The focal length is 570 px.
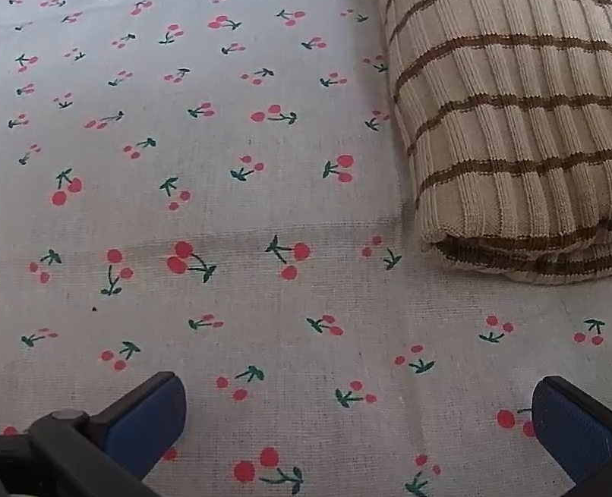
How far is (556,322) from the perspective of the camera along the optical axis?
0.589ft

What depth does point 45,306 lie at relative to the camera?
0.613 feet

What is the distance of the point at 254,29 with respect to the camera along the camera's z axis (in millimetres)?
279

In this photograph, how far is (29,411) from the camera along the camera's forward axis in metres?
0.16

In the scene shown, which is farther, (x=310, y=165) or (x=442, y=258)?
(x=310, y=165)

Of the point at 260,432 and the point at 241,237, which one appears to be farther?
the point at 241,237

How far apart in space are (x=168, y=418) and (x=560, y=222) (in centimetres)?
13.4

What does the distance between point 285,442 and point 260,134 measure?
12.9 centimetres

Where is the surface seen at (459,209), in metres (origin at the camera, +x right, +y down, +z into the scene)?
(0.047, -0.012, 0.169)

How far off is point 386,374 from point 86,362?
3.73 inches

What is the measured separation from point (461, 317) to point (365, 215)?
0.05 m

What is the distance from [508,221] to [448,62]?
6.6cm

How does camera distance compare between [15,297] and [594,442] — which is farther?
[15,297]

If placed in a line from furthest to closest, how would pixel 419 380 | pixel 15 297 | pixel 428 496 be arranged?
pixel 15 297
pixel 419 380
pixel 428 496

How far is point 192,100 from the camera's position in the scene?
0.810ft

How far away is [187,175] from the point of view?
21.9 cm

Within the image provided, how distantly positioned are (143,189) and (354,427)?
0.12m

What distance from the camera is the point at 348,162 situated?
8.60 inches

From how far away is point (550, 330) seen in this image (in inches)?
6.99

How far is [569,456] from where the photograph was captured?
10.9cm

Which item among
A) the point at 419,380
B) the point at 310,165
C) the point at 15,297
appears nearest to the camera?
the point at 419,380

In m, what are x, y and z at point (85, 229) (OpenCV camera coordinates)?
(-0.086, -0.007, 0.208)

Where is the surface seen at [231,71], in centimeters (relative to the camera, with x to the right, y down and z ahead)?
(-3.6, -8.4, 25.8)
